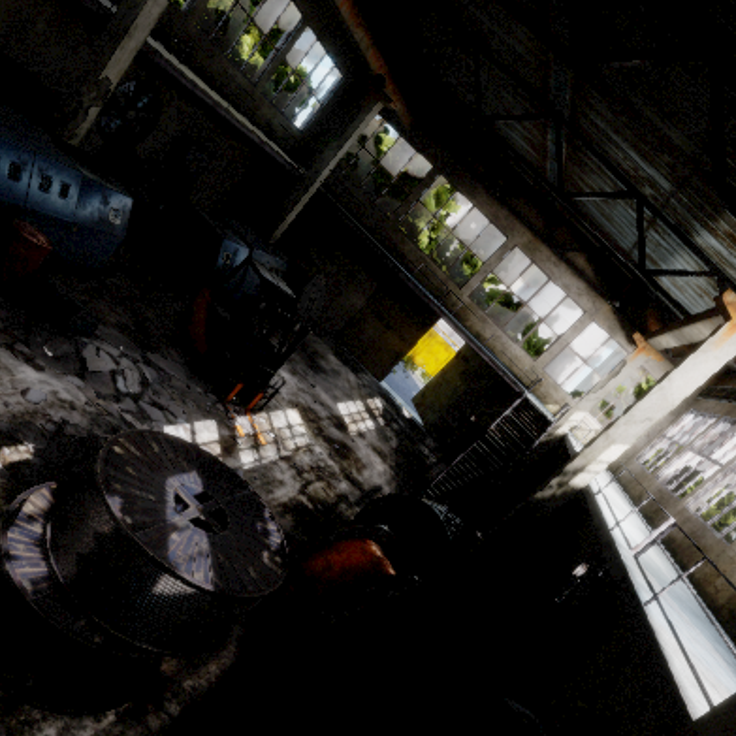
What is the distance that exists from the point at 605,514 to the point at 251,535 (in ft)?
17.7

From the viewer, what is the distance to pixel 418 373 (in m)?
37.6

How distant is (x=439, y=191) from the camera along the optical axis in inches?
1279

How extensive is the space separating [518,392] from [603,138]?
8829 mm

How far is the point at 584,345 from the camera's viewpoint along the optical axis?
72.9 metres

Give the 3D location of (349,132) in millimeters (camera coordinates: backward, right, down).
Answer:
(-22322, -623, -7865)

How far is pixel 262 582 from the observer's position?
17.5ft

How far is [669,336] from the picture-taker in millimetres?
16126

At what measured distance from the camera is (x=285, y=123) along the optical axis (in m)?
24.4

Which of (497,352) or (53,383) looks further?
(497,352)

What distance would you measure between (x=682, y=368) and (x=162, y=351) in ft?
31.8

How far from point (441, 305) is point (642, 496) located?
34.6 feet

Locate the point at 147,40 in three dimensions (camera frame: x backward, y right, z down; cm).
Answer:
(-1449, -481, -698)

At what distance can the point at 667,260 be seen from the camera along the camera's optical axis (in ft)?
59.9

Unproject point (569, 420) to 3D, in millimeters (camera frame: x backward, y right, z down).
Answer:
(-19998, 6744, 1900)

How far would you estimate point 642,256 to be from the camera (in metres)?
15.8

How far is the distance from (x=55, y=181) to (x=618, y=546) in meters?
10.5

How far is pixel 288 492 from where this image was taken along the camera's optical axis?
37.5 ft

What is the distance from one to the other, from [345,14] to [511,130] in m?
6.61
